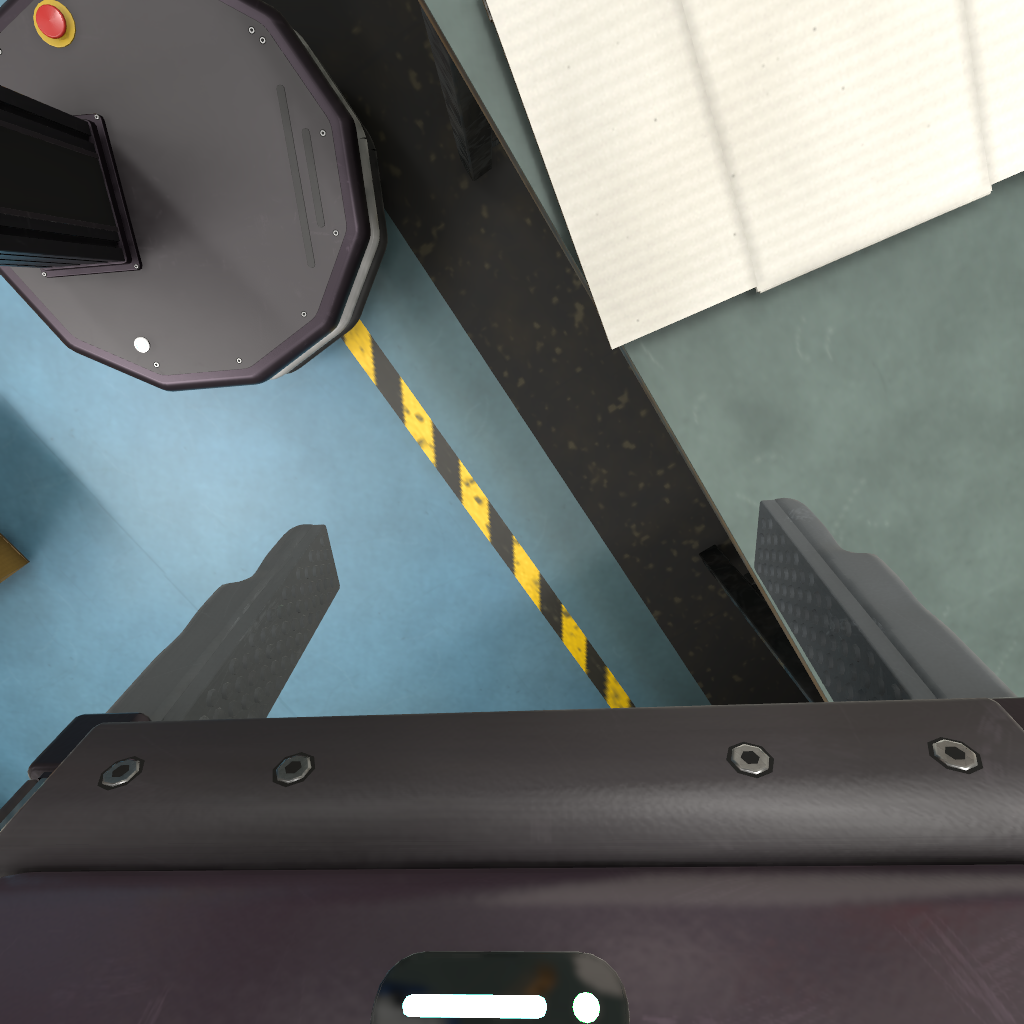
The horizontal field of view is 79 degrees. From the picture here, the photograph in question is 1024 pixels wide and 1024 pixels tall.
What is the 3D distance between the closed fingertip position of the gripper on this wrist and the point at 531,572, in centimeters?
113.3

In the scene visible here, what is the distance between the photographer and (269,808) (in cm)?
6.6

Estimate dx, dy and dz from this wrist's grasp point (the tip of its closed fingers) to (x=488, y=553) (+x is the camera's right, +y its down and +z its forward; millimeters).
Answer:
(-55, 76, 1110)

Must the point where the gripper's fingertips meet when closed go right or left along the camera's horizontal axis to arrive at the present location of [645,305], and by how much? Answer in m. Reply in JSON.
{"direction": "right", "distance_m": 0.066}

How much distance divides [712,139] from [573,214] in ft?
0.256

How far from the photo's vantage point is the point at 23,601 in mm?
1281

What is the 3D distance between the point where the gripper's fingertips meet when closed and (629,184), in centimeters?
24.4

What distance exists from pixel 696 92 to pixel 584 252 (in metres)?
0.091

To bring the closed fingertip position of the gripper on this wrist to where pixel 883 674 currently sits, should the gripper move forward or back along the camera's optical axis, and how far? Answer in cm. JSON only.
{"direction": "back", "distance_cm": 6.6}

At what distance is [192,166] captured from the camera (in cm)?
79.7

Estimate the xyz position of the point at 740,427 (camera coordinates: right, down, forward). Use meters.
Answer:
(0.140, -0.052, 0.380)

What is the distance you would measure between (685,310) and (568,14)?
15.1cm

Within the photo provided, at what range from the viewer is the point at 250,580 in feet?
0.449

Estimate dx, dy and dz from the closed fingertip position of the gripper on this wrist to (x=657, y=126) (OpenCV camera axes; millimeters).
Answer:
(66, -203, 149)

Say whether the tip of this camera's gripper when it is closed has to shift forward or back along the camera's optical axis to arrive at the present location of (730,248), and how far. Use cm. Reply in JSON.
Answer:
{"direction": "forward", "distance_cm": 17.0}

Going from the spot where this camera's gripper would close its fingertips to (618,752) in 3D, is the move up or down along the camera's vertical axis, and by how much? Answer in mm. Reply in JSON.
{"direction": "down", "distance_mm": 18}

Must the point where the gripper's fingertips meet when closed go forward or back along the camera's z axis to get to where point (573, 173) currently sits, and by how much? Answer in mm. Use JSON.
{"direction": "forward", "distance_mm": 155}

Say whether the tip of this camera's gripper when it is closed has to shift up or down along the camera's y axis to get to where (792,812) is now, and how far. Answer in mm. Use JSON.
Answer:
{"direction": "down", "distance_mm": 20}

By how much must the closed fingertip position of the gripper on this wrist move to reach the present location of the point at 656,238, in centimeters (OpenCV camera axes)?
(7.0, -15.5, 16.7)

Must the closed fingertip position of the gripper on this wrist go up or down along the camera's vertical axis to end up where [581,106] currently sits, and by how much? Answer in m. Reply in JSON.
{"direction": "up", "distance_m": 0.211}
